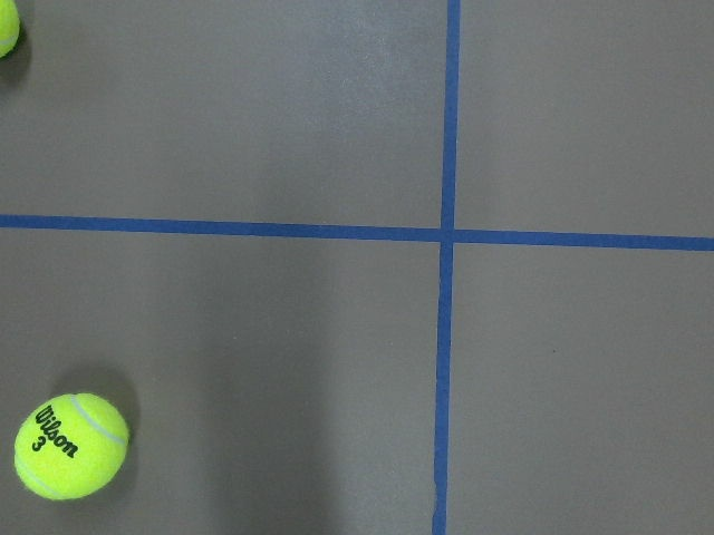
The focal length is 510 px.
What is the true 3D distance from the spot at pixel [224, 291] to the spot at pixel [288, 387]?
About 8.8 cm, straight-line.
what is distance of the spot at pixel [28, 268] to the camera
Around 39.6 cm.
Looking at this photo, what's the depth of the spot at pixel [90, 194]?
Estimated at 39.9 cm.
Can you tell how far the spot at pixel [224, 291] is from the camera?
39.3 cm from the camera.
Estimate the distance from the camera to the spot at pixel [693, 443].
The camera is 38.3 cm from the spot at pixel [693, 443].
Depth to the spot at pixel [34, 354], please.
Close to 39.2 cm.
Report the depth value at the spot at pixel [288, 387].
38.8 cm or so.
